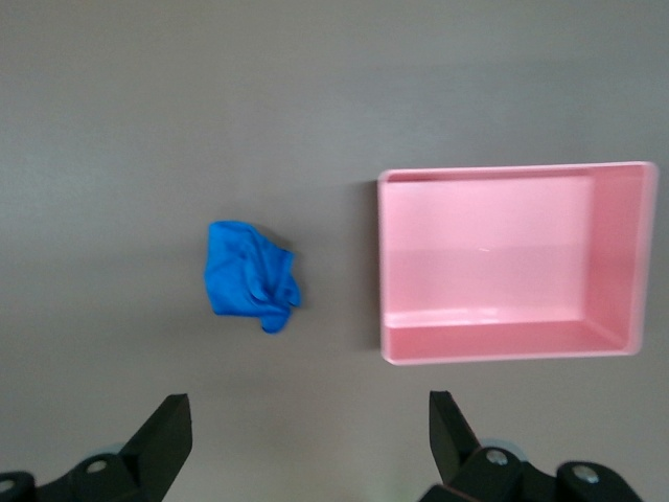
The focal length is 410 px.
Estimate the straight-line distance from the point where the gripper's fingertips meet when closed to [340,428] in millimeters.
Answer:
506

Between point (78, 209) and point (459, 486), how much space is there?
616 mm

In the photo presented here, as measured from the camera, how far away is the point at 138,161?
547mm

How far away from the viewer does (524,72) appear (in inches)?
20.86

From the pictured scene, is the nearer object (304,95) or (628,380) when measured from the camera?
(304,95)

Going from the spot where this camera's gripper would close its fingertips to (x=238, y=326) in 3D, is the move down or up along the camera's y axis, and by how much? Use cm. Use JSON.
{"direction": "down", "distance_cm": 4.9}

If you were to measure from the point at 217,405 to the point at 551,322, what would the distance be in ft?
1.689

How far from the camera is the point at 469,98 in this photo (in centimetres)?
53.5

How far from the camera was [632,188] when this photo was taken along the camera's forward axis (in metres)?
0.490

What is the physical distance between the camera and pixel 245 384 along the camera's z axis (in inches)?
23.96

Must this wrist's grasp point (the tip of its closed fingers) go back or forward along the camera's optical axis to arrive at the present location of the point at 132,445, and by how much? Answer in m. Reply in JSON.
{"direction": "back", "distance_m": 0.048}

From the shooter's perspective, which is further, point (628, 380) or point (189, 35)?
point (628, 380)

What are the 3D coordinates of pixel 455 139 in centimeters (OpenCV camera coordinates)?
(15.9, -15.2, 54.4)

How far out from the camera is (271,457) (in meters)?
0.631

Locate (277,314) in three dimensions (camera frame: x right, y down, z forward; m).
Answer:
(-0.083, 0.086, 0.564)

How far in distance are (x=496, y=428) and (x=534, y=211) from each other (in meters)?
0.337

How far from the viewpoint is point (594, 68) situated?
0.530 meters

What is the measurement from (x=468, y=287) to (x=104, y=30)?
59.8cm

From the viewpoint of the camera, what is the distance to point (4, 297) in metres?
0.578

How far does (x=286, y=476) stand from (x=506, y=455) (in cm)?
62.6

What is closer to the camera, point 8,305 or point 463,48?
point 463,48

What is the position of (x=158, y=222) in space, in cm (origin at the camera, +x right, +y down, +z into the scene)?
(-25.0, -4.2, 56.3)

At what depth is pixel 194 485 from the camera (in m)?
0.639

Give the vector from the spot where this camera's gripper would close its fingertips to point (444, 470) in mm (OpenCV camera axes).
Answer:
(45, 10, -36)

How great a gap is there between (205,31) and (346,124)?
21.6 cm
